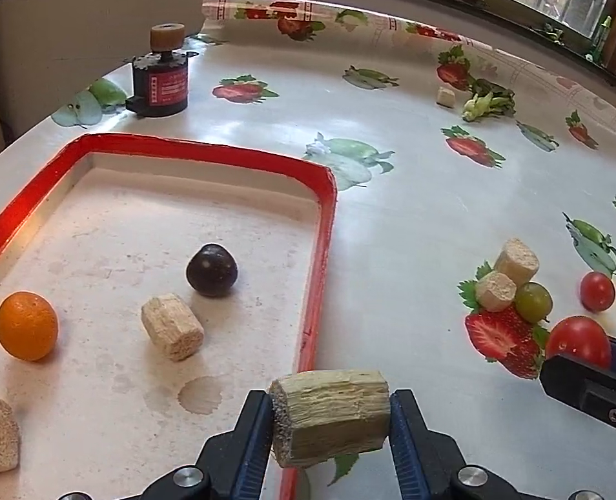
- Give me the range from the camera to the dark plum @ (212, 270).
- 0.202 m
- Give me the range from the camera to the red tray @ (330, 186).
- 0.261 m
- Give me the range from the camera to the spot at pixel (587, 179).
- 0.451 m
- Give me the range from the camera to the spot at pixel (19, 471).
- 0.123 m
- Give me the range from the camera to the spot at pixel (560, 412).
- 0.189 m
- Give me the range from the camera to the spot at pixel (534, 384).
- 0.202 m
